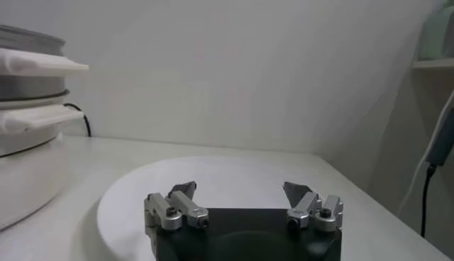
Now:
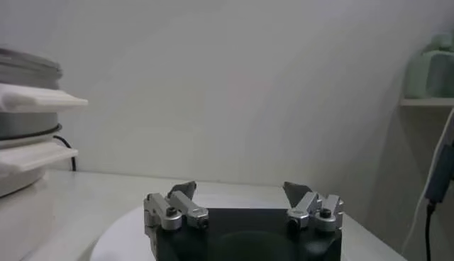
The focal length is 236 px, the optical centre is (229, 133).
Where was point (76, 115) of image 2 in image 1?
[86, 84]
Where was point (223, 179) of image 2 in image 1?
[228, 144]
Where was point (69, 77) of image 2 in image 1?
[73, 46]
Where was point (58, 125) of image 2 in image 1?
[66, 90]
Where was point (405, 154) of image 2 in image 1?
[414, 120]
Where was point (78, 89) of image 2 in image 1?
[86, 58]
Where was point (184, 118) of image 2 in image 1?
[188, 85]
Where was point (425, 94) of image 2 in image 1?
[441, 55]
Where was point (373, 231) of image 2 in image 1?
[375, 195]
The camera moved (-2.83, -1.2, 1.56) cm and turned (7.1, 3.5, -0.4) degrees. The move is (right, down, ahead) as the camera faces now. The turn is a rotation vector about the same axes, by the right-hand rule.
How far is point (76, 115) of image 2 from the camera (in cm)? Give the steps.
Same point in image 1: (86, 84)
Lens distortion: small
Without the rotation = (86, 84) rotated by (-7.1, -3.5, 0.4) degrees = (69, 112)
Parallax in x = 69 - 76 = -7 px, too small to triangulate
Estimated depth ~ 55.4 cm
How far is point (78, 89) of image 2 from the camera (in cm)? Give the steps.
Same point in image 1: (86, 58)
Lens distortion: small
Without the rotation = (86, 58) rotated by (-7.1, -3.5, 0.4) degrees = (71, 86)
Parallax in x = 71 - 78 = -7 px, too small to triangulate
Estimated depth ~ 55.0 cm
